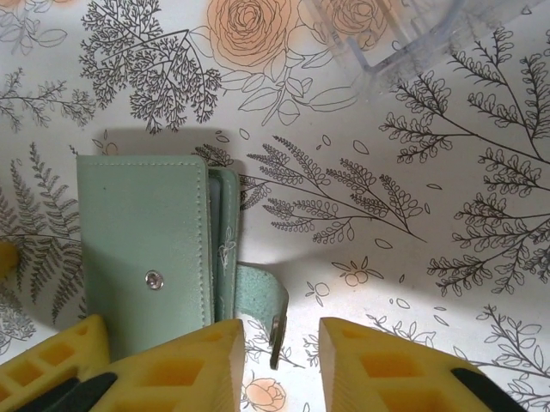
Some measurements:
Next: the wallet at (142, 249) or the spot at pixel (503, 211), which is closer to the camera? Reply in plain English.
Pretty sure it's the spot at pixel (503, 211).
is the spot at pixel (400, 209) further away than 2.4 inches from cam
Yes
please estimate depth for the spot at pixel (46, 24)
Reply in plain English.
Approximately 6.7 inches.
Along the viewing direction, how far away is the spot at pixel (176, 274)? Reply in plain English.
It's about 5.4 inches away.
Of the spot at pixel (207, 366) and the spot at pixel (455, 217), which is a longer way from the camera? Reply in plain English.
The spot at pixel (455, 217), by depth.
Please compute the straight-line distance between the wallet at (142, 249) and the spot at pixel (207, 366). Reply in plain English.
I'd say 3.4 inches.
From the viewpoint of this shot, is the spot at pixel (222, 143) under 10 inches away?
Yes
